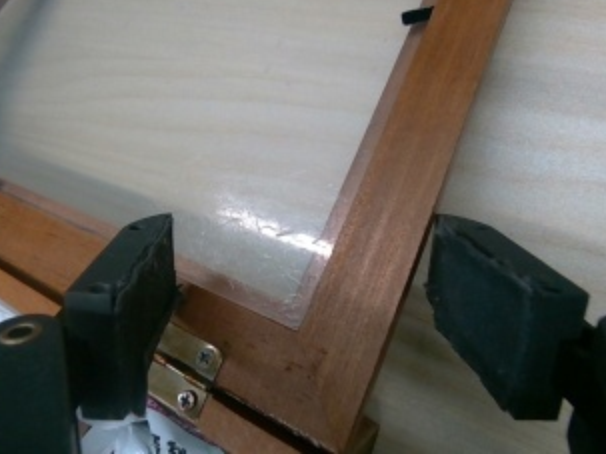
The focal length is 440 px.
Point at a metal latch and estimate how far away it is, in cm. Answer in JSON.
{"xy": [187, 359], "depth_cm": 9.9}
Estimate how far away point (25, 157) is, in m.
0.221
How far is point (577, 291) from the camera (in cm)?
6.3
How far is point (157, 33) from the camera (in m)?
0.205
